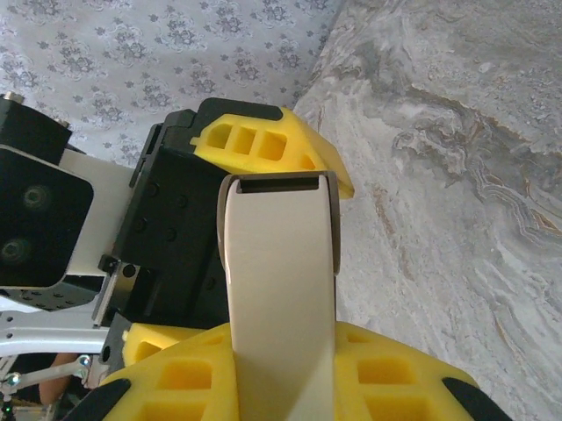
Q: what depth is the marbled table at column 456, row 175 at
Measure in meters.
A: About 0.304 meters.
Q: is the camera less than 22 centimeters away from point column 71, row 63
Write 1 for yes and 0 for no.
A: 0
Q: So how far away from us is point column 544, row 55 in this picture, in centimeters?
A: Looks like 26.8 centimeters.
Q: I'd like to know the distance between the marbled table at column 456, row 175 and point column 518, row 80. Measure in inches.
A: About 3.5 inches apart.
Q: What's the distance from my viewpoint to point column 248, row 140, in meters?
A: Around 0.134 meters.
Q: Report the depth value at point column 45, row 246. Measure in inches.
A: Somewhere near 4.8 inches.
